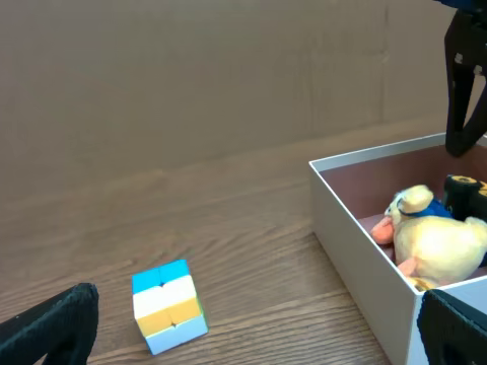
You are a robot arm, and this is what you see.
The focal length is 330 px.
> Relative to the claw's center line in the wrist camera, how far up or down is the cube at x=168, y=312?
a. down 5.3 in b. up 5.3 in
a. down 5.3 in
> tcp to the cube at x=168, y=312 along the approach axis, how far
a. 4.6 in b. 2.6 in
a. 4.6 in
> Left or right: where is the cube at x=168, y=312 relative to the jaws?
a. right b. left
b. left
